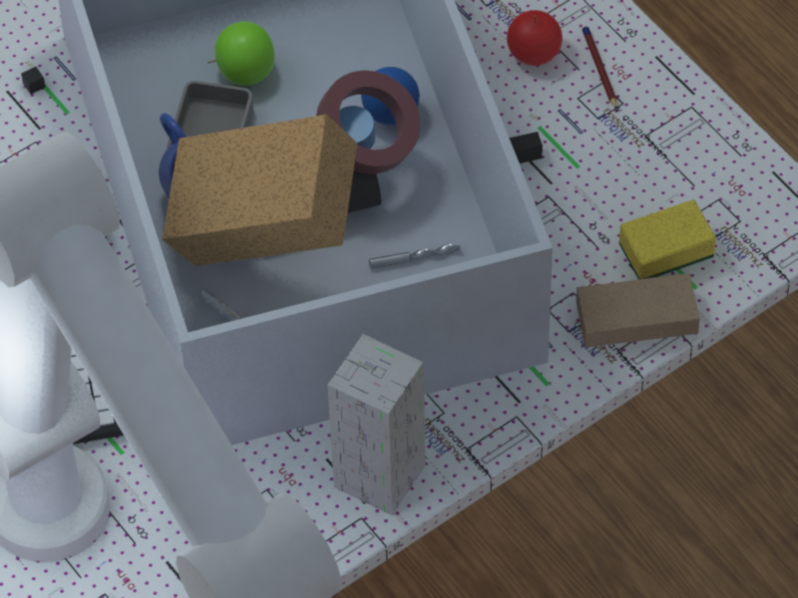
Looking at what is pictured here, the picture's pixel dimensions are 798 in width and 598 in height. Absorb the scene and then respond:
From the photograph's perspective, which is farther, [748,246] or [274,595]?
[748,246]

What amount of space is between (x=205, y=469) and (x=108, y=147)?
87.9 centimetres

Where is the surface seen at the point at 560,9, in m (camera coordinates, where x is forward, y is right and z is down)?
(4.021, 0.189, -0.340)

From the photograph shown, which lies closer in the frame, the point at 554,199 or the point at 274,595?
the point at 274,595

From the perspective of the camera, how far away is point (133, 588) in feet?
11.80

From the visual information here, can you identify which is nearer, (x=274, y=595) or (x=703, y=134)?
(x=274, y=595)

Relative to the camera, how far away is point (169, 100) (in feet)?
12.96

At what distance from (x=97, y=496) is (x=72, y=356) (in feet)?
0.64

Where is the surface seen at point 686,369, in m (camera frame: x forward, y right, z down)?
(4.698, 0.395, 0.096)

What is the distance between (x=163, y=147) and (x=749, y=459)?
43.04 inches

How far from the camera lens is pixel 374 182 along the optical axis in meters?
3.82

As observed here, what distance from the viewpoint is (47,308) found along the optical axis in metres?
3.15

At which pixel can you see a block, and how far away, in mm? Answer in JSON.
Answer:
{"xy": [527, 147], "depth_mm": 3877}

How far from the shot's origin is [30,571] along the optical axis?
142.09 inches

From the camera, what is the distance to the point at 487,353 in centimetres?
369.4

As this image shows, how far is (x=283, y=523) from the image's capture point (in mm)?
2974

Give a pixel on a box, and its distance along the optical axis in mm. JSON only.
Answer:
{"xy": [377, 424], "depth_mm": 3499}

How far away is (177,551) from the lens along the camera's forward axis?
3620mm

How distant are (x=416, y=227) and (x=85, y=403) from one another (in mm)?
545
